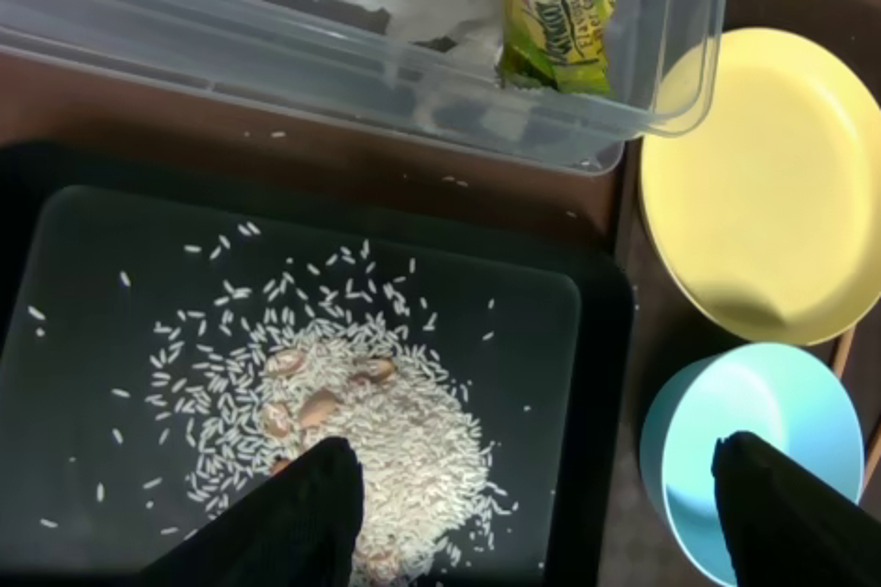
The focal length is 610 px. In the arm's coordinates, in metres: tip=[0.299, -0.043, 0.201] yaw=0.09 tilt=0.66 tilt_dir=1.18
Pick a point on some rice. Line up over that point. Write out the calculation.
Rice: at (360, 419)
Where the gripper would land: (385, 369)
Gap right in the image: about -0.011 m
Gap up in the image: about -0.022 m
Image right, in the arm's axes = (cos(yaw), sin(yaw)) = (cos(0.09), sin(0.09)) = (0.996, 0.090)
Image up, in the arm's axes = (-sin(yaw), cos(yaw)) = (-0.090, 0.996)
Move = gap right * image right + gap up * image up = -0.011 * (0.996, 0.090) + (-0.022) * (-0.090, 0.996) = (-0.009, -0.023) m
New position = tip + move = (0.299, -0.043) + (-0.009, -0.023) = (0.290, -0.066) m
Distance to move = sqrt((-0.009)^2 + (-0.023)^2) = 0.025 m
Lined up already (within 0.02 m)? 0.025 >= 0.02, so no
